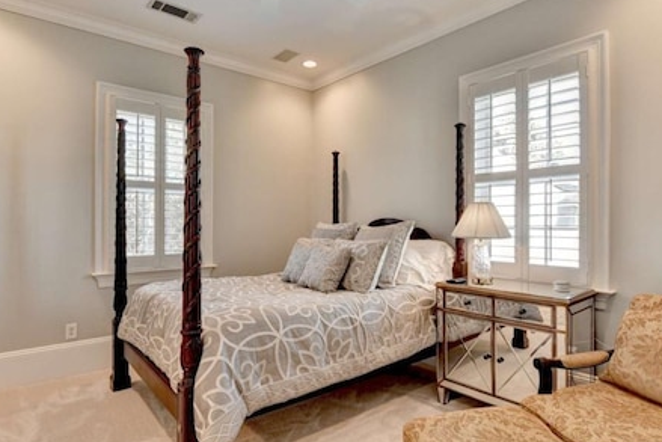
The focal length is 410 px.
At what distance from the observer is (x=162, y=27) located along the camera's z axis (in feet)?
11.9

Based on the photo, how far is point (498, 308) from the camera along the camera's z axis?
8.04 ft

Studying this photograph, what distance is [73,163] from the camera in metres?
3.42

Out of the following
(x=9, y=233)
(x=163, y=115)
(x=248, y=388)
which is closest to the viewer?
(x=248, y=388)

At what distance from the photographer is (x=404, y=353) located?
2722 millimetres

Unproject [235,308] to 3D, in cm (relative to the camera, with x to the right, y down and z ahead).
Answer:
(-49, 46, 218)

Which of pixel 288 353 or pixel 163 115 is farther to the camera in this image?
pixel 163 115

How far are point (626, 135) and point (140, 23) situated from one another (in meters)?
3.72

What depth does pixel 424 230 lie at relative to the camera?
3600mm

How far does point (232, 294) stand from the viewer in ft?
8.82

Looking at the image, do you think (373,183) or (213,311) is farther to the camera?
(373,183)

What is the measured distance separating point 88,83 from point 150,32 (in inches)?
27.4

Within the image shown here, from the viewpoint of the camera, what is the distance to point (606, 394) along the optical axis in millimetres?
1785

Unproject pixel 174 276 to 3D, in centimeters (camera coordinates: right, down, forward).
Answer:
(-144, 52, 386)

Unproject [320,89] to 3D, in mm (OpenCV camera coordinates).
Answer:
(-112, -1500, 4777)

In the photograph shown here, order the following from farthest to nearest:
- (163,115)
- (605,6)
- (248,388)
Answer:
(163,115), (605,6), (248,388)

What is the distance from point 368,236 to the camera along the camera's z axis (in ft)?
11.2

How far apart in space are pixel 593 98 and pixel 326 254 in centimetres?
201

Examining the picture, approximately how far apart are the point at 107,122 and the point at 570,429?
3.78 m

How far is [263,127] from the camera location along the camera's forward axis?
14.7 ft

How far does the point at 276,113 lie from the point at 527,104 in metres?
2.64

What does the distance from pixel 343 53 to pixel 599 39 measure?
227 cm
